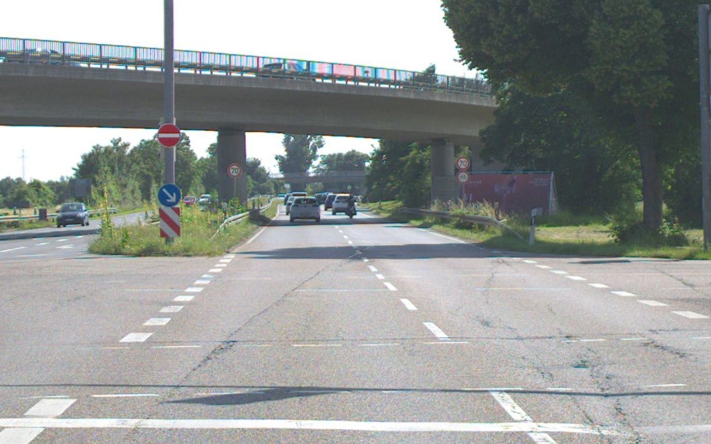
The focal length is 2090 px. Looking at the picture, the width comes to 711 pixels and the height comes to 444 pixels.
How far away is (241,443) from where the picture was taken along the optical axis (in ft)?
41.4

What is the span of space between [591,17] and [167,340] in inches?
1656

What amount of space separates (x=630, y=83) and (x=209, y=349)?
137ft

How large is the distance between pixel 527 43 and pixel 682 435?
1915 inches

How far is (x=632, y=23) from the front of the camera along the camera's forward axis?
59.1m

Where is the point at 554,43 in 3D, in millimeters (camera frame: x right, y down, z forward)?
(5863, -5249, 61729)

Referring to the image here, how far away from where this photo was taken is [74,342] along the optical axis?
20973mm

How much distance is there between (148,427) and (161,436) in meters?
0.51

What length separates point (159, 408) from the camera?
1455cm

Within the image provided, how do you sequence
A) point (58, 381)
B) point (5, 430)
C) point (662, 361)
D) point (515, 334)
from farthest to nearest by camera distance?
point (515, 334), point (662, 361), point (58, 381), point (5, 430)

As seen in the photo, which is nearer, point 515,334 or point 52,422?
point 52,422

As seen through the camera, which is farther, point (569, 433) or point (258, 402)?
point (258, 402)

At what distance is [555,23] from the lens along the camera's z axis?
2468 inches

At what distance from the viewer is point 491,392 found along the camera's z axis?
16.0m

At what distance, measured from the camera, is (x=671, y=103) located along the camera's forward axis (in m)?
60.4

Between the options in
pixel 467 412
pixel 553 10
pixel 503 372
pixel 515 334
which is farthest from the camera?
pixel 553 10

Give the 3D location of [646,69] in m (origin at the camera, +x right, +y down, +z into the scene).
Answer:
(8.27, -4.31, 59.39)

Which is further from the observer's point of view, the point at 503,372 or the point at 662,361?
the point at 662,361

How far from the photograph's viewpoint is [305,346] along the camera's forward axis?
2058cm

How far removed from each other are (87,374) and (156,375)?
0.57 meters

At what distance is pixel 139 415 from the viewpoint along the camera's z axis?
46.2 ft

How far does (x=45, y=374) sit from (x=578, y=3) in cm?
4548

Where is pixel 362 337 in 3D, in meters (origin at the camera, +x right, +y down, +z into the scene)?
(0.07, 1.21, 21.94)
